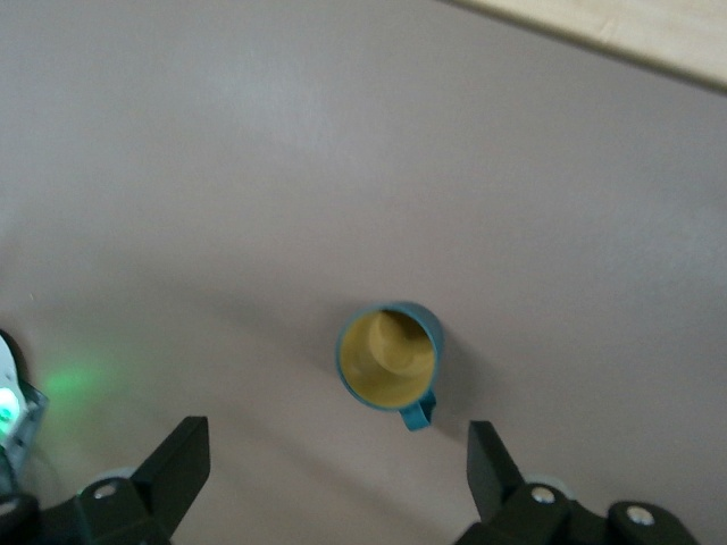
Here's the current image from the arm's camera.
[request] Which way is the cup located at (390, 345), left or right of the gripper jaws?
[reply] I'm going with right.
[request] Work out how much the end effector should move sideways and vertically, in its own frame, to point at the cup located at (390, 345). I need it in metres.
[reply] Move the gripper 0.033 metres right and 0.030 metres down.
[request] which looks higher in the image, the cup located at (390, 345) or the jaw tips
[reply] In the image, the cup located at (390, 345) appears higher than the jaw tips.
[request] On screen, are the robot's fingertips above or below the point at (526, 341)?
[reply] In the image, the robot's fingertips are below the point at (526, 341).
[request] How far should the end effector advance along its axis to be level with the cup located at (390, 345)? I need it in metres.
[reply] 0.273 metres along the approach axis.
